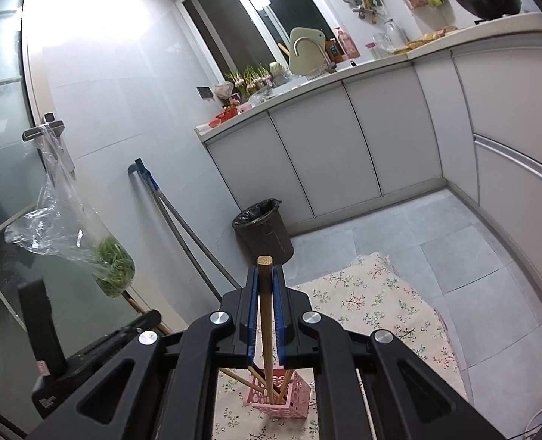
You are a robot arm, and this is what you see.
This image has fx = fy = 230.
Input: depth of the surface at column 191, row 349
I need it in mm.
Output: Roughly 61 mm.
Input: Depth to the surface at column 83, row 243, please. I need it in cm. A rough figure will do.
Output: About 31 cm from the camera.
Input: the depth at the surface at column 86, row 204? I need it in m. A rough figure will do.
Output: It's about 0.35 m away.
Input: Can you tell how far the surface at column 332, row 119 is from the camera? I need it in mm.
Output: That's 1026 mm.
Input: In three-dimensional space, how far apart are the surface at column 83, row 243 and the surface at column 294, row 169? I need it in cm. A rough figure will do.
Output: approx 105 cm
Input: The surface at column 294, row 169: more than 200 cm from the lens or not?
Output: Nope
